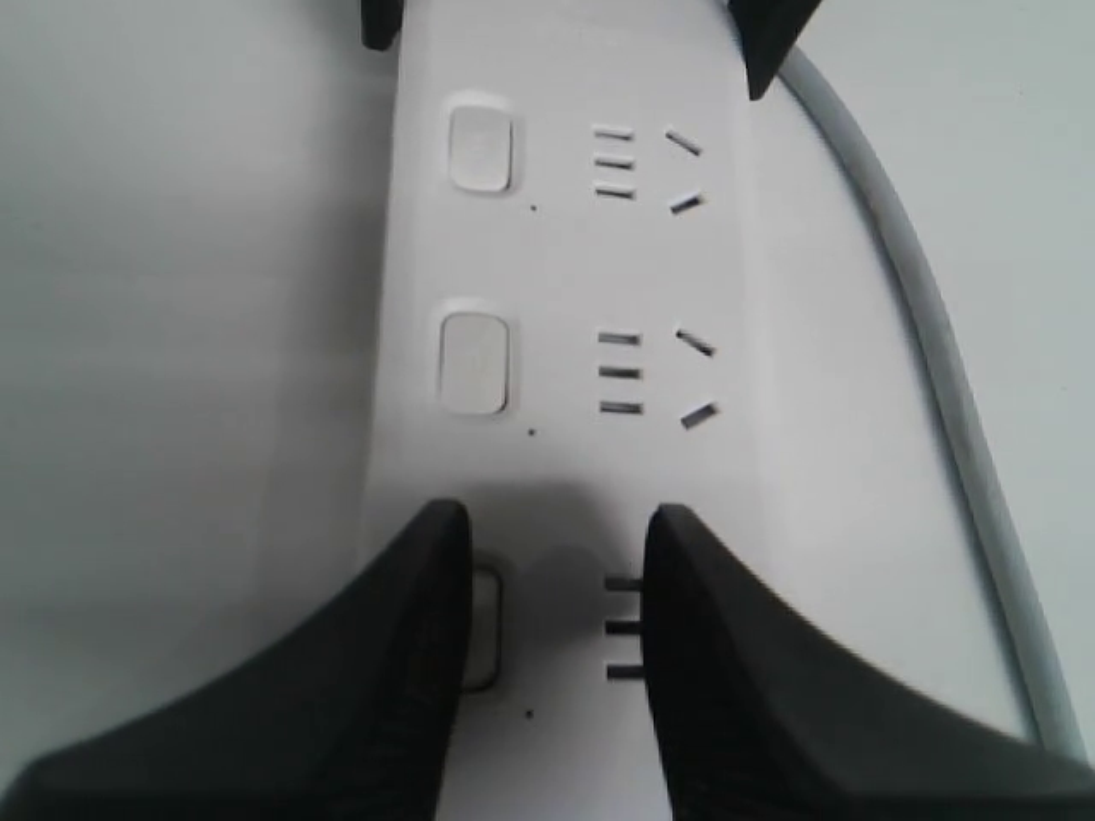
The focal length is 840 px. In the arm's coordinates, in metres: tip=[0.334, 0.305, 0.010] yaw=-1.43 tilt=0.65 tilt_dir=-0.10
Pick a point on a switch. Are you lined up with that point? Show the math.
Switch: at (488, 625)
Where the gripper would land, going straight down: (541, 610)
Offset right in the picture ~ -0.008 m
Offset up in the picture ~ -0.003 m
Picture right, in the arm's axes = (cos(yaw), sin(yaw)) = (cos(-1.43), sin(-1.43)) = (0.140, -0.990)
Picture up, in the arm's axes = (-sin(yaw), cos(yaw)) = (0.990, 0.140)
Move = offset right * picture right + offset up * picture up = -0.008 * (0.140, -0.990) + (-0.003) * (0.990, 0.140) = (-0.004, 0.007) m
New position = tip + move = (0.334, 0.305) + (-0.004, 0.007) = (0.330, 0.312) m
Distance to move = sqrt((-0.004)**2 + 0.007**2) = 0.008 m
Lined up (within 0.02 m)? 0.008 < 0.02, so yes
